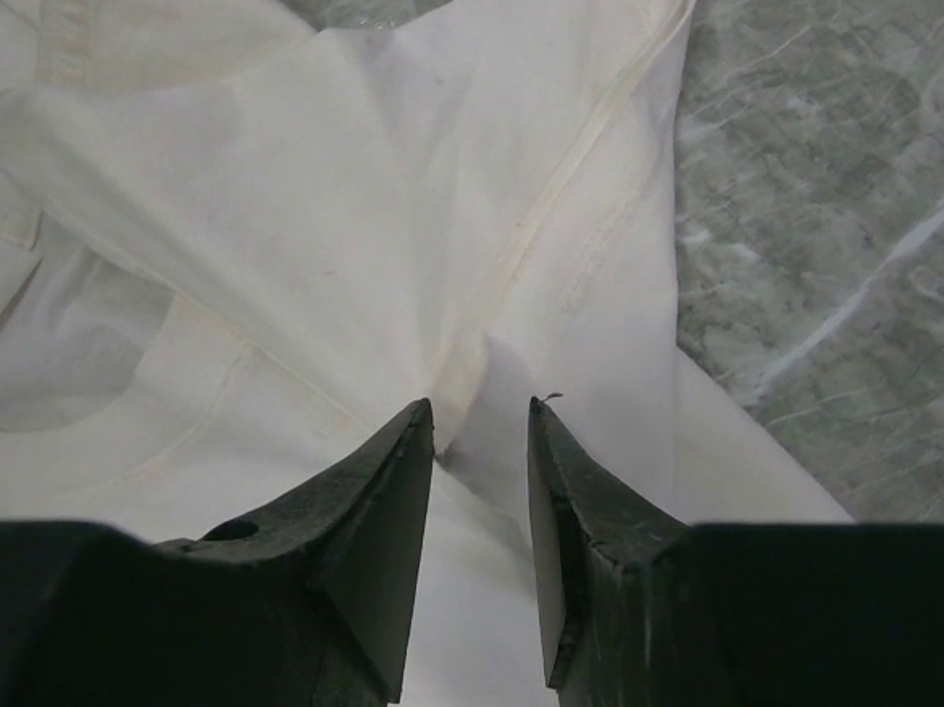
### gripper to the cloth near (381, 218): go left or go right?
left

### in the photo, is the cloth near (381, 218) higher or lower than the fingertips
higher

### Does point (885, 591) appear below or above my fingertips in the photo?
below

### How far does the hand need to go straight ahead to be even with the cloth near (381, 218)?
5.6 centimeters

